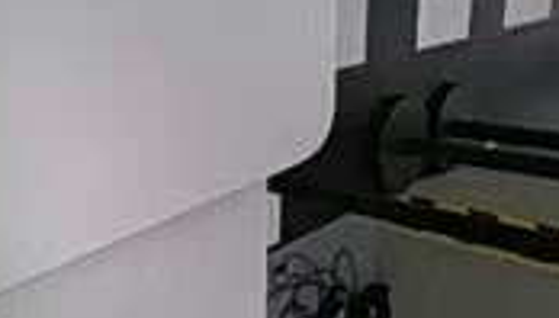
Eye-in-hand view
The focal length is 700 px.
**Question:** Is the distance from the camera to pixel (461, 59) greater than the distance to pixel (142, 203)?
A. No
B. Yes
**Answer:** B.

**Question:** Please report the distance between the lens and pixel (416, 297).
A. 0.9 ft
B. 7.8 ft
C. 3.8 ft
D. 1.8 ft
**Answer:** B.

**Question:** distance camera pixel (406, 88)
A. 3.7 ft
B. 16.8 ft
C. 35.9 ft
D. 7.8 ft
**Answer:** D.

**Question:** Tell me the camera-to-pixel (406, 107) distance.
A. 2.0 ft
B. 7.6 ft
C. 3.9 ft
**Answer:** B.

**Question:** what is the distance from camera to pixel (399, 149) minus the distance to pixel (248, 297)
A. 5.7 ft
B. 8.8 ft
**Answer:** A.

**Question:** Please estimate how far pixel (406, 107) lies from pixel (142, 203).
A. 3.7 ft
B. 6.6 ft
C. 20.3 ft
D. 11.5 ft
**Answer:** B.

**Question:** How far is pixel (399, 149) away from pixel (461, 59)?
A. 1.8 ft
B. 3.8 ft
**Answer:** A.

